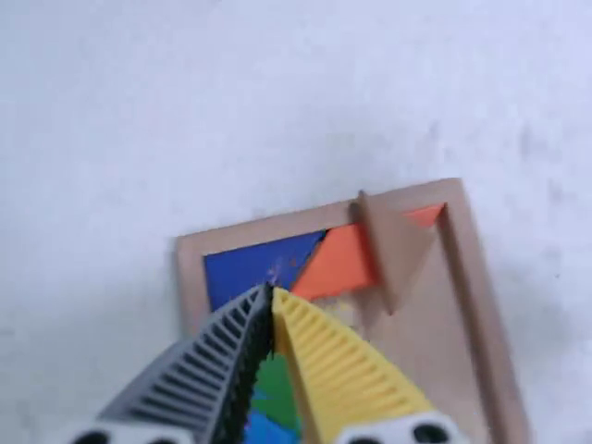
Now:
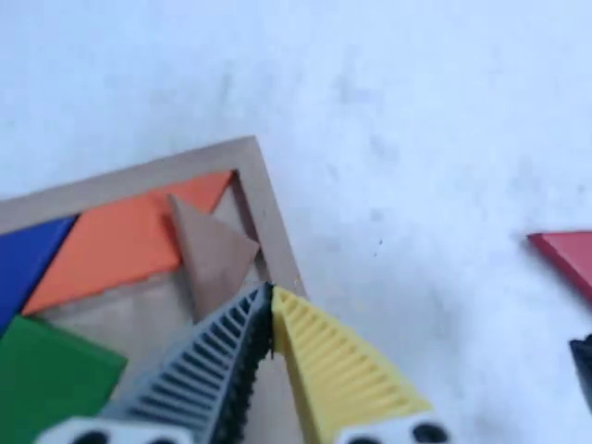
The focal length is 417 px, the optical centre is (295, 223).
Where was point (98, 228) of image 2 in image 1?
[343, 242]
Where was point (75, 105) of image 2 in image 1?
[319, 148]
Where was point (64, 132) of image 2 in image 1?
[311, 168]
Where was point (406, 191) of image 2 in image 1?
[582, 232]
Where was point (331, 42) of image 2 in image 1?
[516, 106]
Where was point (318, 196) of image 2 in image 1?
[507, 230]
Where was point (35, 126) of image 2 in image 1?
[291, 162]
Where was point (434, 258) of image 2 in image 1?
out of view
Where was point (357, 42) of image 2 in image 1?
[537, 107]
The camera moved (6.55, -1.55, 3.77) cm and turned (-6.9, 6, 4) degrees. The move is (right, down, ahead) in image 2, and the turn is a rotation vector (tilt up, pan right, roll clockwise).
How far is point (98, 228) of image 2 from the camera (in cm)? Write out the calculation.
In image 1: (343, 242)
Lens distortion: small
With the camera's turn undone = (343, 242) rotated by (6.9, -6, -4) degrees = (299, 190)
Shift in x = 299 - 98 = 201 px
Pixels from centre = 299 - 295 = 4 px
Depth = (focal length * move right - pixels from centre * move ahead) / shift = (417 * 6.55 - 4 * 3.77) / 201 = (2731.35 - 15.08) / 201 = 2716.27 / 201 = 13.5 cm
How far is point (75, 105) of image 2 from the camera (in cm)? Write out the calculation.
In image 1: (319, 148)
Lens distortion: small
With the camera's turn undone = (319, 148) rotated by (6.9, -6, -4) degrees = (268, 95)
Shift in x = 268 - 75 = 193 px
Pixels from centre = 268 - 295 = -27 px
Depth = (focal length * move right - pixels from centre * move ahead) / shift = (417 * 6.55 - (-27) * 3.77) / 193 = (2731.35 - (-101.79)) / 193 = 2833.14 / 193 = 14.7 cm
